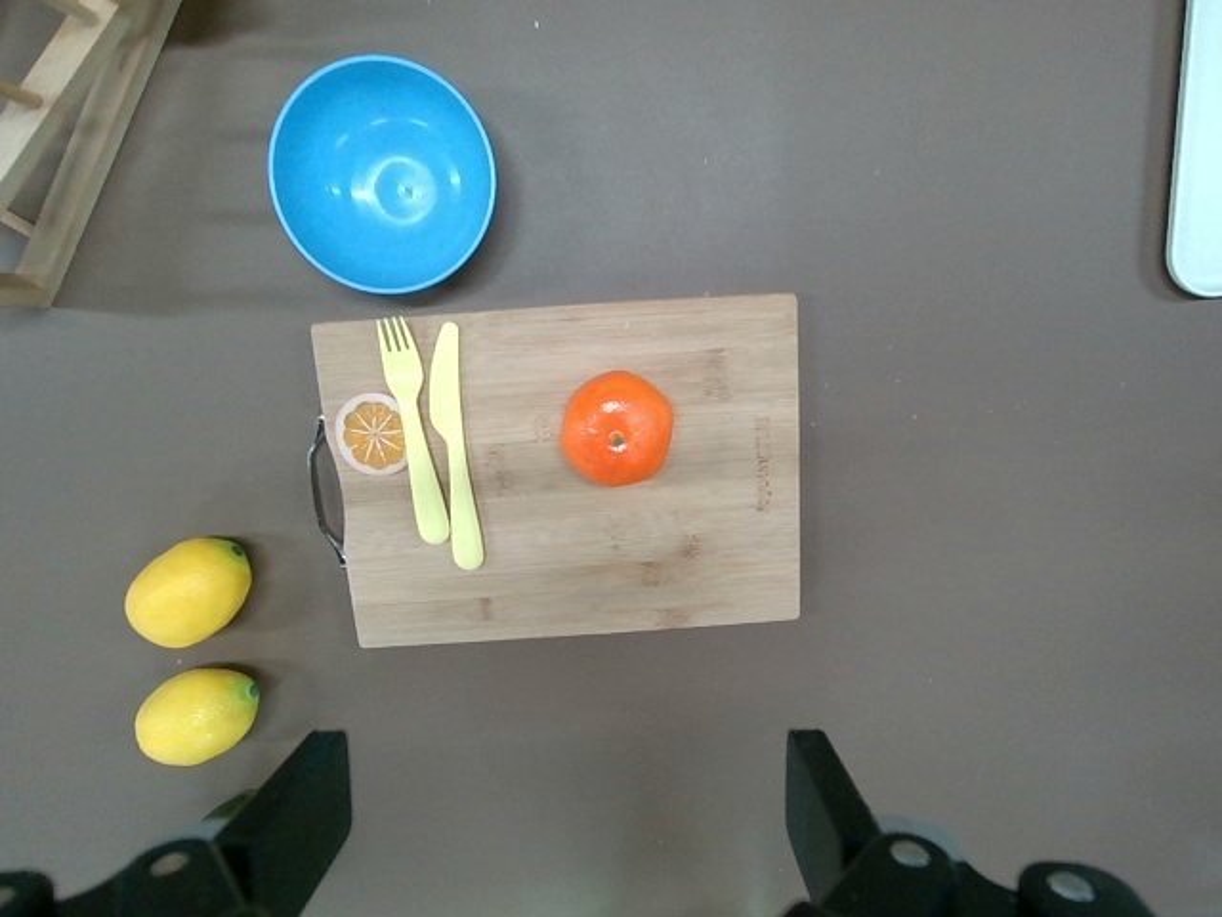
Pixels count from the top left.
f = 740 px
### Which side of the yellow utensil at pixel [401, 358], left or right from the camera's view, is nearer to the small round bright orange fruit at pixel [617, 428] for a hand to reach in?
right

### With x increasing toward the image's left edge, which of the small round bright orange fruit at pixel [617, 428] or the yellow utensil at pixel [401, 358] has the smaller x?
the small round bright orange fruit

